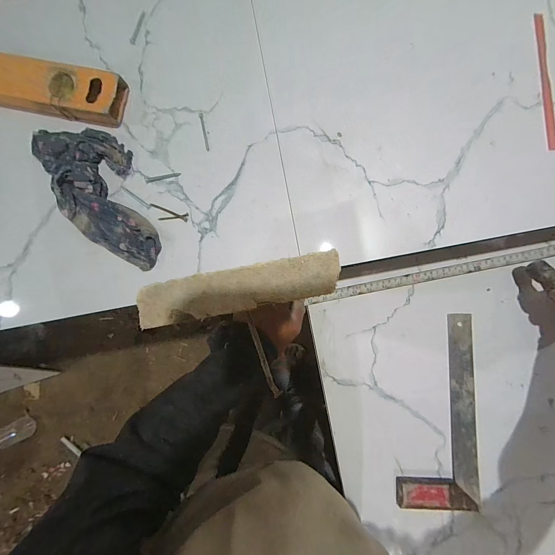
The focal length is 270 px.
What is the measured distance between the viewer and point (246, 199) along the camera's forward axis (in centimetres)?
36.9

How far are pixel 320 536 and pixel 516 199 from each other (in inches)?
17.49

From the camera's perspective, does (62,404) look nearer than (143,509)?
No

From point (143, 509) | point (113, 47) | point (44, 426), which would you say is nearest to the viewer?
point (143, 509)

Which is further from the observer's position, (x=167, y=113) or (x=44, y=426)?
(x=44, y=426)

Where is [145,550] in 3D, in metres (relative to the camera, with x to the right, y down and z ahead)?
(-0.121, 0.249, 0.248)

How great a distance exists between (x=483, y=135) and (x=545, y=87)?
0.318 feet

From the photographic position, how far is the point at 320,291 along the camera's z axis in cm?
10.7

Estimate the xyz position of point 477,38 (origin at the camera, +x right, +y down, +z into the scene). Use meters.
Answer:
(0.267, -0.318, 0.365)

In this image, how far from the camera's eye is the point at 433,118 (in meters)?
0.359

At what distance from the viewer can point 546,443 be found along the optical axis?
429 mm

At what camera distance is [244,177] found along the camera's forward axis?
372 millimetres

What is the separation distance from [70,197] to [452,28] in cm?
55.9

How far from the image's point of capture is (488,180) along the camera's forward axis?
351 millimetres

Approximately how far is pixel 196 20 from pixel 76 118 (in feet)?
0.710

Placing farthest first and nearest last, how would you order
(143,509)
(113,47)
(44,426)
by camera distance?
(44,426) → (113,47) → (143,509)

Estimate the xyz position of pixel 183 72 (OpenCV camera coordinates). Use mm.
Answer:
(-131, -286, 385)

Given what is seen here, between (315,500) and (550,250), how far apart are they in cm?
51.0

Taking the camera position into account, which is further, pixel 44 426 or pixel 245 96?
pixel 44 426

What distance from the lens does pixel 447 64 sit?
364mm

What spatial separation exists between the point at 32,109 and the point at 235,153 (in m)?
0.288

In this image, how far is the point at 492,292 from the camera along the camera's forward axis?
445mm

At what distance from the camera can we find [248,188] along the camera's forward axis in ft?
1.216
